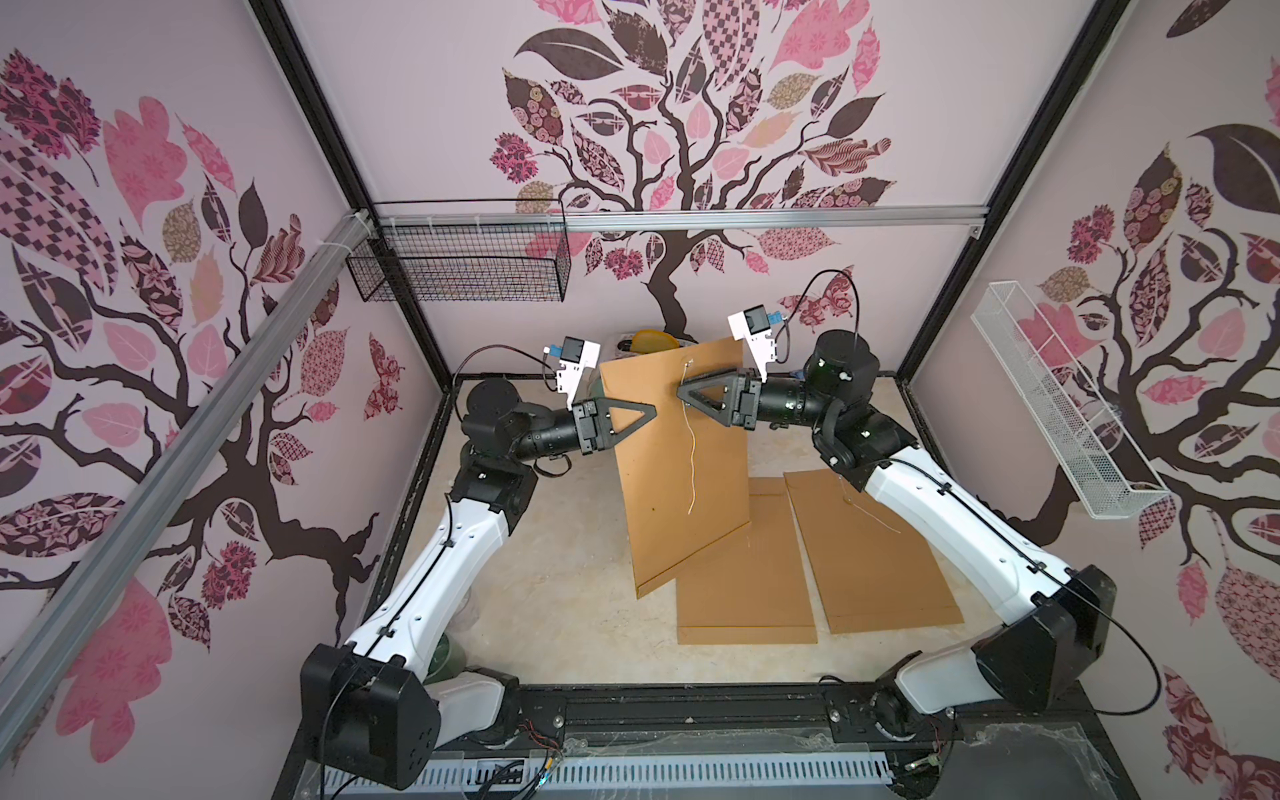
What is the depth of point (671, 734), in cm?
74.2
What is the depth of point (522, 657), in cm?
82.1
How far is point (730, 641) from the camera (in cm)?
83.1
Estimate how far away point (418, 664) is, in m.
0.423
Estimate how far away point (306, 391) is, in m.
0.783
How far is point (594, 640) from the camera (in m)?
0.835
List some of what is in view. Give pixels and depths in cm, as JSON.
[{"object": "black wire basket", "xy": [438, 265], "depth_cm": 122.4}, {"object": "white slotted cable duct", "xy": [725, 769], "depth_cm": 71.3}, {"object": "black base rail", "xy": [1010, 741], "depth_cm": 73.7}, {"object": "white wire shelf", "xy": [1029, 355], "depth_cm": 87.2}]
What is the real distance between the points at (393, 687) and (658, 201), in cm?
87.0
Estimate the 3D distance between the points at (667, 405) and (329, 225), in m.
0.710
